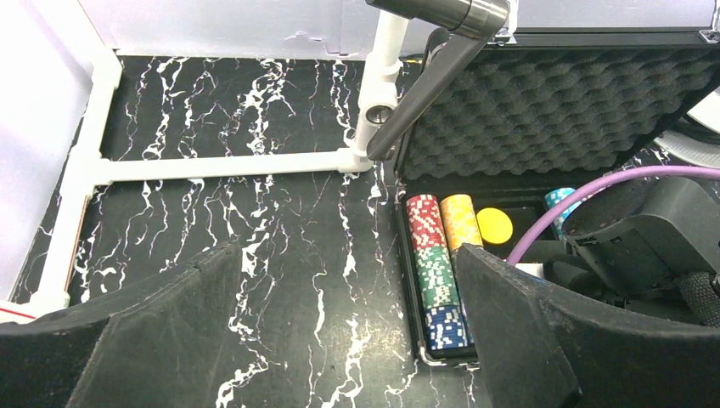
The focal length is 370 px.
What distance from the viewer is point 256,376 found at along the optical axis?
0.388 meters

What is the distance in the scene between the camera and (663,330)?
5.9 cm

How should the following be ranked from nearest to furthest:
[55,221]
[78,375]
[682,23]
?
[78,375] → [55,221] → [682,23]

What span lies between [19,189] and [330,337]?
1.373 ft

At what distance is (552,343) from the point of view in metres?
0.085

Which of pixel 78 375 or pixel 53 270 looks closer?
pixel 78 375

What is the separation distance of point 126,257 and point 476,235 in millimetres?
419

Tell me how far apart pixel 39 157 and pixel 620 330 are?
0.619m

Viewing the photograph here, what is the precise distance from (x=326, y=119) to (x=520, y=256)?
343 millimetres

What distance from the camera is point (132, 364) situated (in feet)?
0.266

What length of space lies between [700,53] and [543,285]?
1.230ft

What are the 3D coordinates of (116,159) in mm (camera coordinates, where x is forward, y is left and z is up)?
(495, 322, 66)

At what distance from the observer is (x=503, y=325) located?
0.109 m

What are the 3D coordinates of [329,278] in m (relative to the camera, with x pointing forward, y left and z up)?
(0.440, 0.029, -0.085)

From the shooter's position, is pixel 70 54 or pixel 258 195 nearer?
pixel 258 195

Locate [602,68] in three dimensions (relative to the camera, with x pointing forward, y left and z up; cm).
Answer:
(33.1, -22.8, 12.7)

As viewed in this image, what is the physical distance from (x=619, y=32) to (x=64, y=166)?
64.3cm

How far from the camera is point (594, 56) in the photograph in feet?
1.038

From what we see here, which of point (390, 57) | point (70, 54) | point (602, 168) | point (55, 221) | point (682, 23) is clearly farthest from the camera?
point (682, 23)

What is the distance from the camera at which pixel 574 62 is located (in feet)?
1.058

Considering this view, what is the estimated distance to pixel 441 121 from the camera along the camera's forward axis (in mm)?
379

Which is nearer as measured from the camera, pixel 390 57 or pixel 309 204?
pixel 390 57

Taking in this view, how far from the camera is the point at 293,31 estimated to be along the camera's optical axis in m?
0.575
